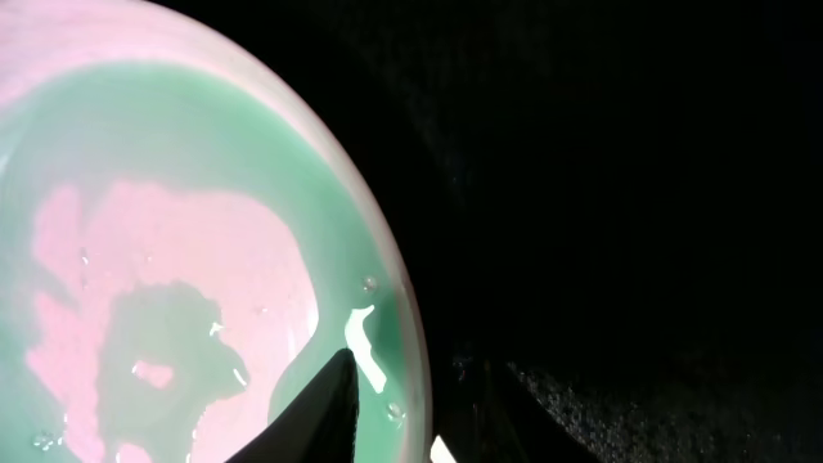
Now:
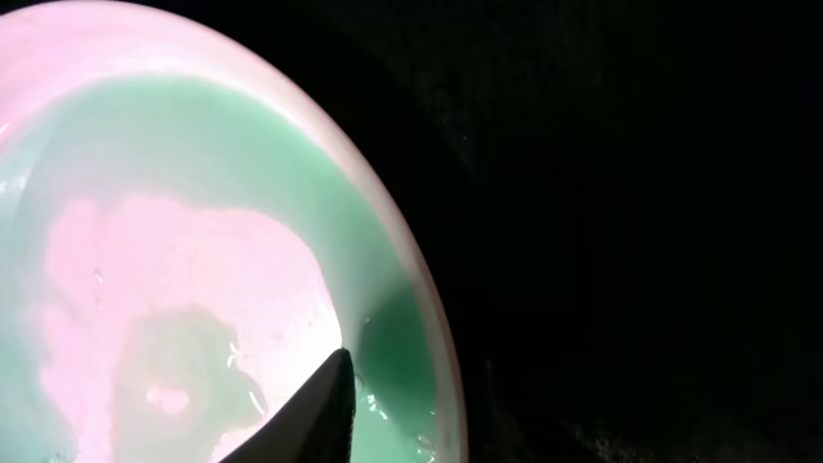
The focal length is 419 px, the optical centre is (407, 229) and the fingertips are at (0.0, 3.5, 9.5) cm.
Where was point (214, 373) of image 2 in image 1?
[197, 346]
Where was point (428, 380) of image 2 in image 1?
[396, 348]
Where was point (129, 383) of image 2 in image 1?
[114, 358]
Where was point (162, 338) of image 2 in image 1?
[147, 313]
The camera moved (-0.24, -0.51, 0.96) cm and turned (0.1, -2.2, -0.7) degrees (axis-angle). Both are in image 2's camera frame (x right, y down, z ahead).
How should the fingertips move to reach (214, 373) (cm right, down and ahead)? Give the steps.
Same point in image 1: (197, 346)
Lens distortion: small
With the camera's turn undone = (197, 346) rotated by (-0.1, 2.2, 0.7) degrees = (215, 342)
Parallax in y = 342 − 373 = -31 px
Pixels from centre = 342 − 229 = 113 px
Depth = (focal length × move down − pixels from centre × move ahead) ÷ parallax = (419 × (-0.51) − 113 × 0.96) ÷ (-31) = (-213.69 − 108.48) ÷ (-31) = -322.17 ÷ (-31) = 10.4 cm
Right of the camera = (x − centre x) × depth ÷ focal length = (214 − 407) × 10.4 ÷ 419 = -4.8 cm
Down from the camera = (y − centre y) × depth ÷ focal length = (373 − 229) × 10.4 ÷ 419 = 3.6 cm
Offset = (right, down, depth) − fingertips = (-4.8, 3.6, 10.4) − (0.0, 3.5, 9.5) = (-4.8, 0.1, 0.9) cm
Is that point where the fingertips would close? maybe
